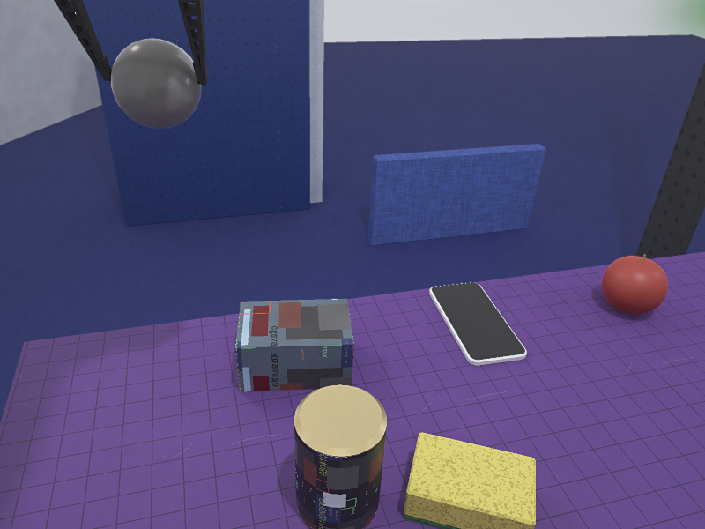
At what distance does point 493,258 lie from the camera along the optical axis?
2.036 metres

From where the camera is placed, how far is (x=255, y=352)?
1.966 feet

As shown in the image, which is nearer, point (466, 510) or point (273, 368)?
point (466, 510)

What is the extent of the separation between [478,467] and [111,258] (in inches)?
67.32

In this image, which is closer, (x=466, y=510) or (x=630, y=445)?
(x=466, y=510)

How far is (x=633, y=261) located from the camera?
2.459ft

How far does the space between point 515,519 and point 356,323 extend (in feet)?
1.054

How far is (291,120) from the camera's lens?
2074 mm

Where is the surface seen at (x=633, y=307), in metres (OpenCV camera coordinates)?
(0.358, 0.055, 0.743)

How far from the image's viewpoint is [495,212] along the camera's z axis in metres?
2.141

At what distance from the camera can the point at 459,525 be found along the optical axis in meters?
0.493

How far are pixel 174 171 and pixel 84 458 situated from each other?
1638 mm

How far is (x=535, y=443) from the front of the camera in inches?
23.02

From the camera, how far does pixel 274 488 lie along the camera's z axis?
53.0 centimetres

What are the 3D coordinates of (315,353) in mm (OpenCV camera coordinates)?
(-39, 93, 608)

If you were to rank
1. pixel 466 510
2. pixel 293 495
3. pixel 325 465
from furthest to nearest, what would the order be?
pixel 293 495, pixel 466 510, pixel 325 465

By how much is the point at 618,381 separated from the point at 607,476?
0.143 metres

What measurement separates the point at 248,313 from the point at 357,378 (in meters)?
0.142

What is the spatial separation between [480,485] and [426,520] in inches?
2.23

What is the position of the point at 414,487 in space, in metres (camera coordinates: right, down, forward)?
(0.053, 0.188, 0.492)

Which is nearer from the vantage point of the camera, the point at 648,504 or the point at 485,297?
the point at 648,504

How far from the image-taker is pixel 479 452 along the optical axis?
525mm

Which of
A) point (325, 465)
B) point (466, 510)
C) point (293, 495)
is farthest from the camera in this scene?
point (293, 495)
